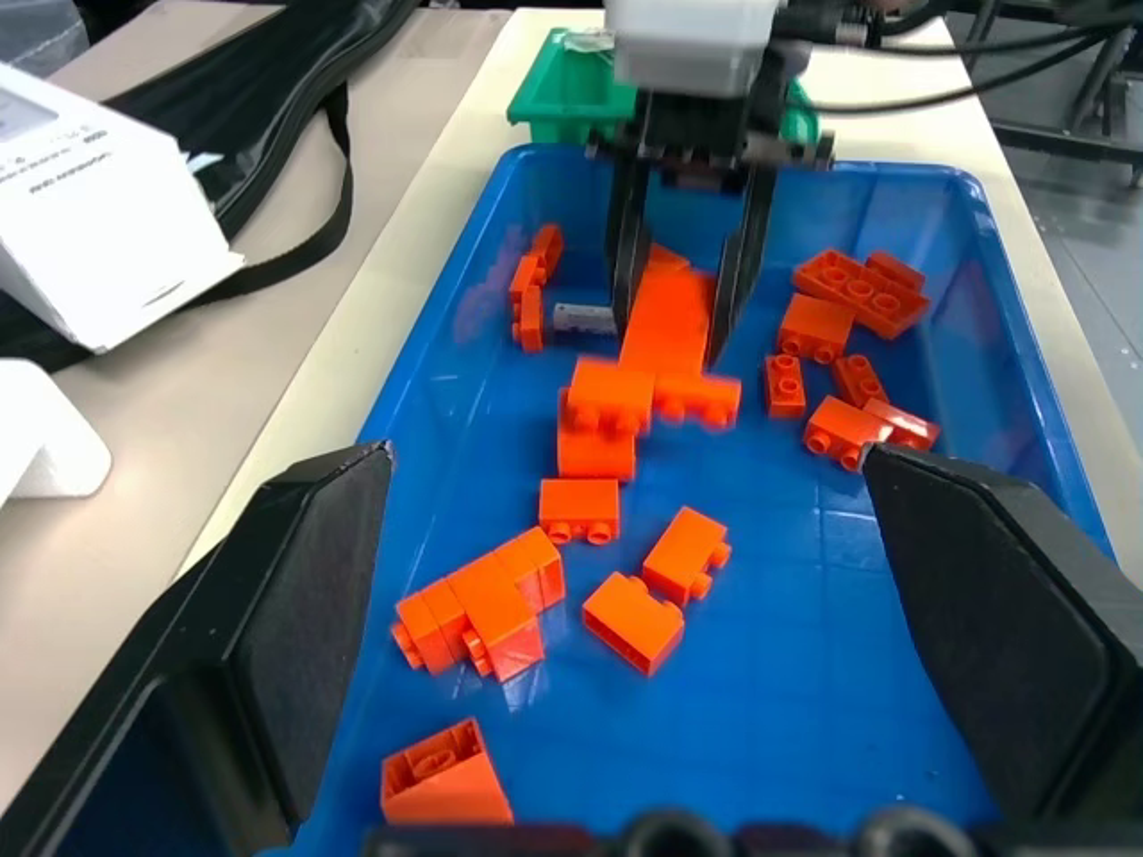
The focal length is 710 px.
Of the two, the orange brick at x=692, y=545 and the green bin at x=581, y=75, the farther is the green bin.
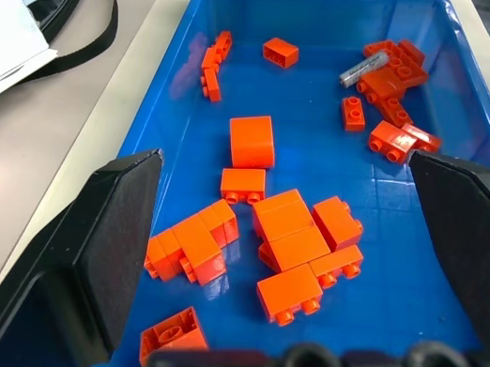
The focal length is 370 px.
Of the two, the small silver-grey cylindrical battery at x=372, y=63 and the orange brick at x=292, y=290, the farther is the small silver-grey cylindrical battery.
